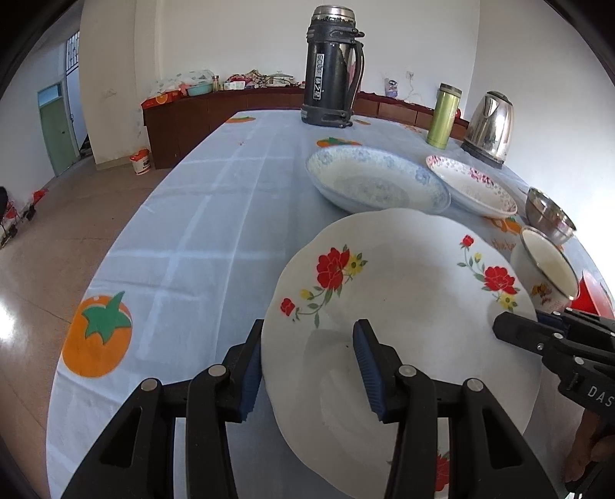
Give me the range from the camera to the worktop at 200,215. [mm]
Approx. 226 mm
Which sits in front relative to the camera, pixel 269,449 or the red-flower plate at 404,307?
Pixel 269,449
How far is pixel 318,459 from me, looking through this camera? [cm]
Approx. 7.2 cm
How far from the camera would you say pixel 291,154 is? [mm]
Approx. 347 mm
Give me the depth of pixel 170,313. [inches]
Approx. 5.8 in
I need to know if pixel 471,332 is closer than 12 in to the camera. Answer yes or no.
Yes
